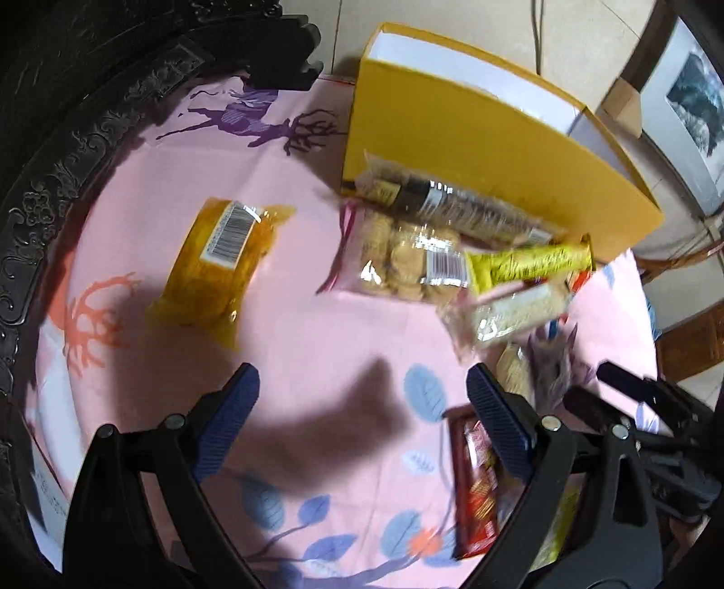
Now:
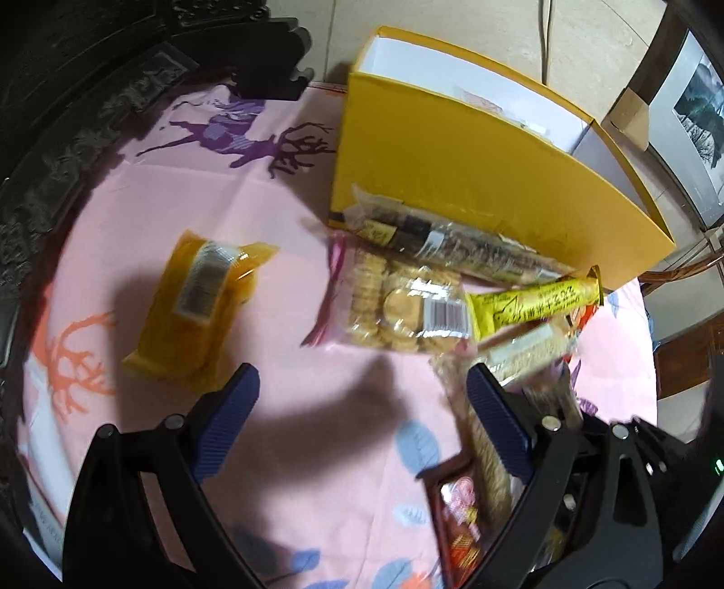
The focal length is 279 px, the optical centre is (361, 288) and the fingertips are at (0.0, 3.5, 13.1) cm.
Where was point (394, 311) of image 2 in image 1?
[400, 260]
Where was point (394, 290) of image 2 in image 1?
[400, 242]
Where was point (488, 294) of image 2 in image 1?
[485, 254]
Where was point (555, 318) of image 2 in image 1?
[551, 280]
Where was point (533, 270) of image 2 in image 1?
[525, 230]
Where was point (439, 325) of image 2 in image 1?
[440, 273]
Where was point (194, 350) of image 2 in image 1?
[219, 291]
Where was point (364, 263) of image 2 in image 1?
[373, 220]
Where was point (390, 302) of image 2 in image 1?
[396, 253]
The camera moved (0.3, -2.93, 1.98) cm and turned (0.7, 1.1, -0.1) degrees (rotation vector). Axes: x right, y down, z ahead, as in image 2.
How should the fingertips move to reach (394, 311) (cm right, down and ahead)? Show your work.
In image 1: (400, 260)
Lens distortion: small
Without the rotation = (400, 260) rotated by (-0.7, -1.1, 0.1) degrees = (395, 264)
Parallax in y = 264 - 311 = -47 px
Pixels from centre = 264 - 288 = -24 px
Depth = (focal length * move down - pixels from centre * move ahead) / parallax = (279 * (-2.93) - (-24) * 1.98) / (-47) = (-817.47 - (-47.52)) / (-47) = -769.95 / (-47) = 16.4 cm
Right of the camera = (x - centre x) * depth / focal length = (394 - 361) * 16.4 / 279 = 1.9 cm
Down from the camera = (y - centre y) * depth / focal length = (311 - 288) * 16.4 / 279 = 1.4 cm
From the fingertips = (right, down, depth) - fingertips = (1.9, 1.4, 16.4) - (0.0, 3.5, 13.1) = (1.9, -2.1, 3.3) cm
Is that point where the fingertips would close? no
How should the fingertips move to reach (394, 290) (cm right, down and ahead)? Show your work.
In image 1: (400, 242)
Lens distortion: small
Without the rotation = (400, 242) rotated by (-0.7, -1.1, 0.1) degrees = (395, 246)
Parallax in y = 246 - 290 = -44 px
Pixels from centre = 246 - 288 = -42 px
Depth = (focal length * move down - pixels from centre * move ahead) / parallax = (279 * (-2.93) - (-42) * 1.98) / (-44) = (-817.47 - (-83.16)) / (-44) = -734.31 / (-44) = 16.7 cm
Right of the camera = (x - centre x) * depth / focal length = (394 - 361) * 16.7 / 279 = 2.0 cm
Down from the camera = (y - centre y) * depth / focal length = (290 - 288) * 16.7 / 279 = 0.1 cm
From the fingertips = (right, down, depth) - fingertips = (2.0, 0.1, 16.7) - (0.0, 3.5, 13.1) = (2.0, -3.4, 3.6) cm
Is that point where the fingertips would close? no
